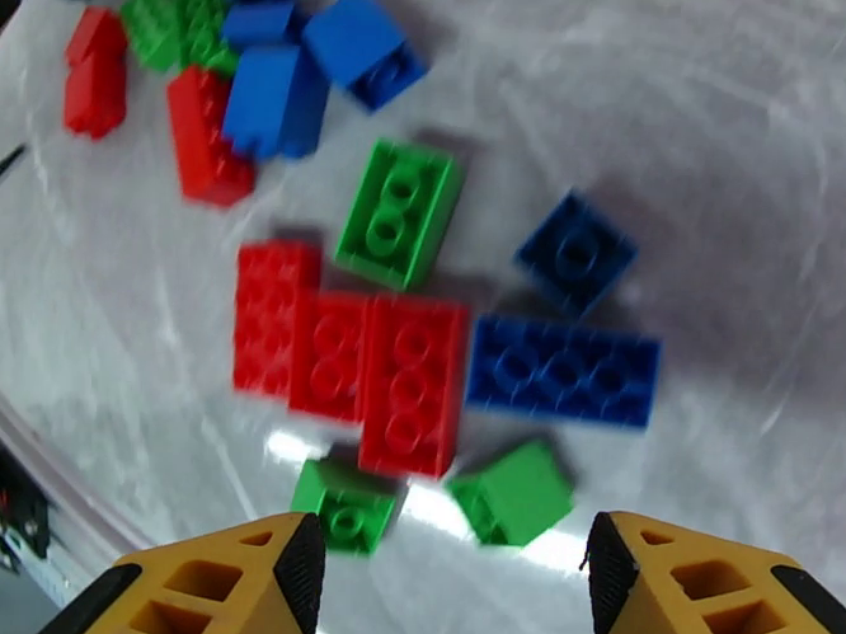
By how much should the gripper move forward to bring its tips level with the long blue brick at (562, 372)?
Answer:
That'd be 85 millimetres.
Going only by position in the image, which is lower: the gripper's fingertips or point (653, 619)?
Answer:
Point (653, 619) is lower in the image.
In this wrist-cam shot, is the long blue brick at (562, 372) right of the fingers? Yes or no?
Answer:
yes
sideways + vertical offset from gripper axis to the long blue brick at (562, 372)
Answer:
Move 36 millimetres right and 27 millimetres down.
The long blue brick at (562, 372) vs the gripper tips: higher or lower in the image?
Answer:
The long blue brick at (562, 372) is higher in the image.
